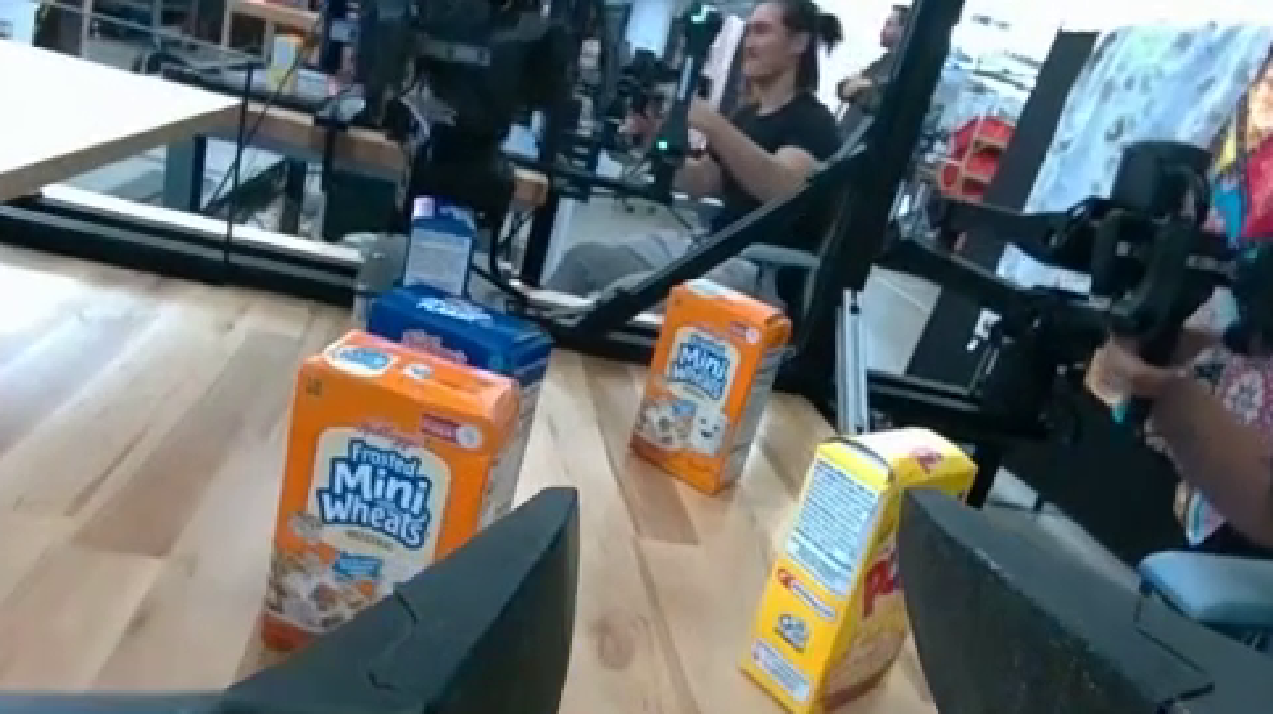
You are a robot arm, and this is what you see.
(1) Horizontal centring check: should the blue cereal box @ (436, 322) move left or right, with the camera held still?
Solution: right
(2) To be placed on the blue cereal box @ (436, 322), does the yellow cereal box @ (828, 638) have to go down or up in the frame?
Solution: up
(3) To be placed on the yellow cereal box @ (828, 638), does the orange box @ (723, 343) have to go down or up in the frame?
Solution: down
